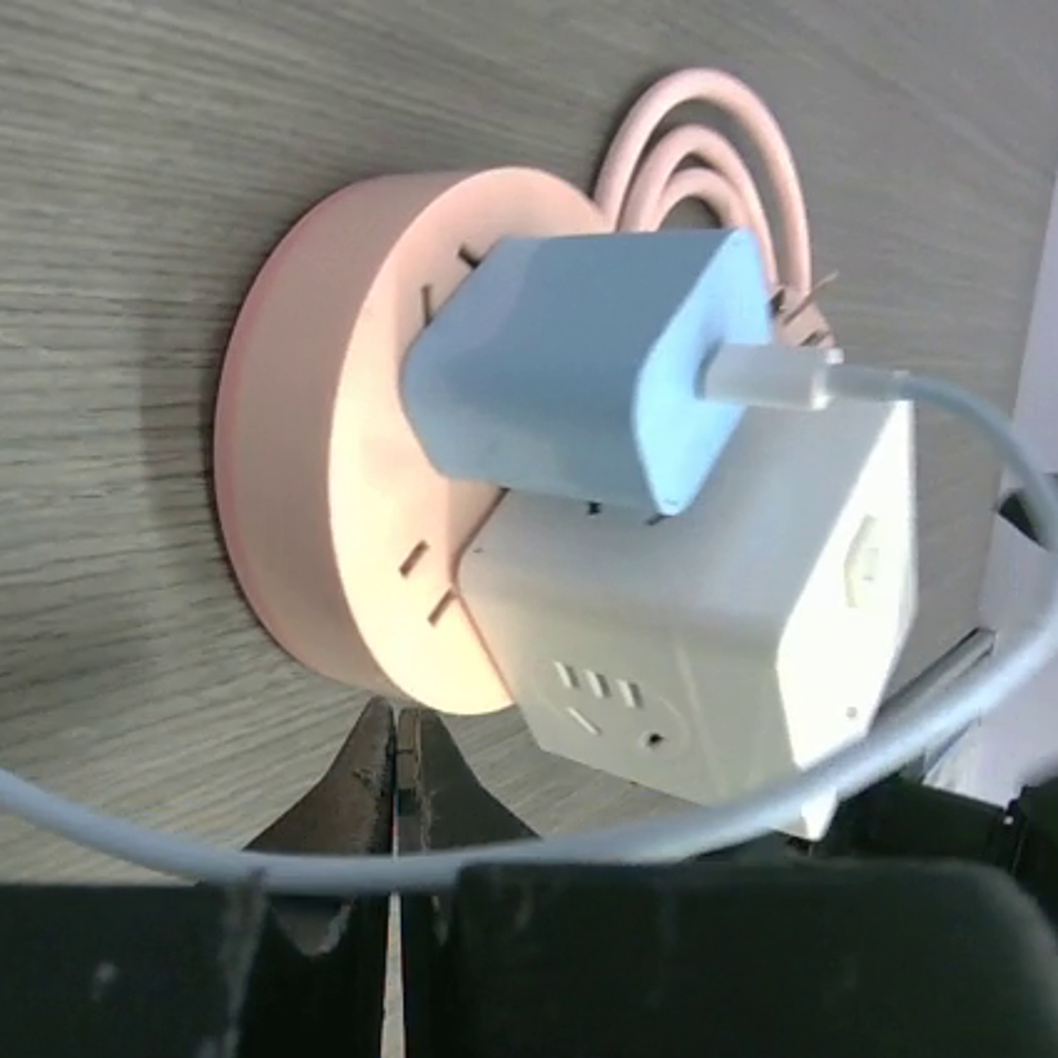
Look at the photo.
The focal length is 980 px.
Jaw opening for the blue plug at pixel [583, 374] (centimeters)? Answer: 4.5 centimeters
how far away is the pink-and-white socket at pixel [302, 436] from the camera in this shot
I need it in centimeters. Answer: 14.9 centimeters
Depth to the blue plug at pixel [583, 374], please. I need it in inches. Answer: 5.3 inches
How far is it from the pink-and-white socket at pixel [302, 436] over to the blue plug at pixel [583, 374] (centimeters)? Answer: 4.4 centimeters
